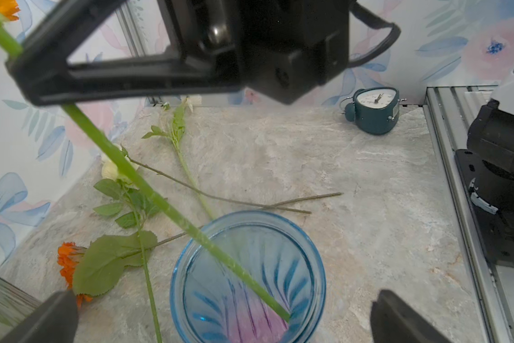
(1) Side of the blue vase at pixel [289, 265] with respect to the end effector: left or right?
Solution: right
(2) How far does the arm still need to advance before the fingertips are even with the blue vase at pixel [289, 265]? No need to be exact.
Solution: 4 in
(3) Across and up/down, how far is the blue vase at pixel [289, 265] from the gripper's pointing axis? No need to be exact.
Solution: right by 2 in, down by 4 in
